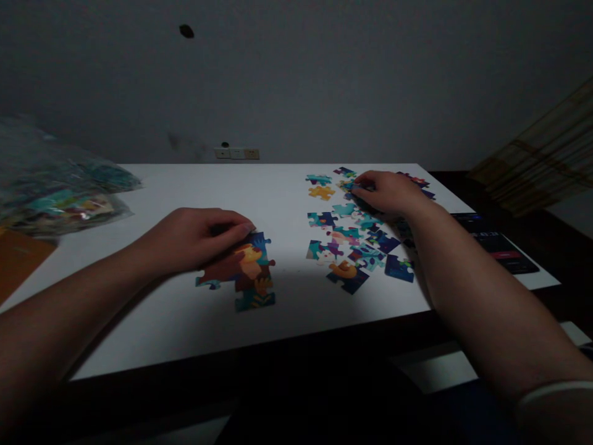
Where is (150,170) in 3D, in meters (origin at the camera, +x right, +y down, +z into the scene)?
(-0.301, -0.142, 0.426)

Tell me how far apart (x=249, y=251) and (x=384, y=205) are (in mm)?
233

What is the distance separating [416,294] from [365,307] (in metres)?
0.078

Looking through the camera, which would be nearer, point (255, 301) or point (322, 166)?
point (255, 301)

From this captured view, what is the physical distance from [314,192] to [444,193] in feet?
1.017

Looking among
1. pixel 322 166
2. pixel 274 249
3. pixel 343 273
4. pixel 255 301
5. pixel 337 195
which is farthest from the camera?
pixel 322 166

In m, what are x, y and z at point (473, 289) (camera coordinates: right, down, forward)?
(0.191, 0.096, 0.189)

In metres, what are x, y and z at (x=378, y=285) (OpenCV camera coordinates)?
(0.114, 0.115, 0.256)

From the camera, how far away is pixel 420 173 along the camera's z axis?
0.473m

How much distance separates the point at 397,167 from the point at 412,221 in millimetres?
323

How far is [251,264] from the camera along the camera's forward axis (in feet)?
0.910

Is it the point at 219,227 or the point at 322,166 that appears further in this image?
the point at 322,166

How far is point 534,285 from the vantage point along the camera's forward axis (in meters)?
0.259

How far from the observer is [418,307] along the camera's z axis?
0.781ft

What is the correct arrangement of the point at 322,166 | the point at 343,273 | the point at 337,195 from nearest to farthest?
the point at 343,273, the point at 337,195, the point at 322,166

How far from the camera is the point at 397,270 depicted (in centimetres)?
27.3

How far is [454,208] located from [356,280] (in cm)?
31.6

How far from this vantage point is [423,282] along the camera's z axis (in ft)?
0.829

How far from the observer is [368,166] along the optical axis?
1.685 feet

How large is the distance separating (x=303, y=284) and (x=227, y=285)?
9.7 centimetres

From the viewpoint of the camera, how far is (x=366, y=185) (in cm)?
36.3

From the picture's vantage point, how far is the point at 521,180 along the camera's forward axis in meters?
1.276

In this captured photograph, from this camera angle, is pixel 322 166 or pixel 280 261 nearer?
pixel 280 261
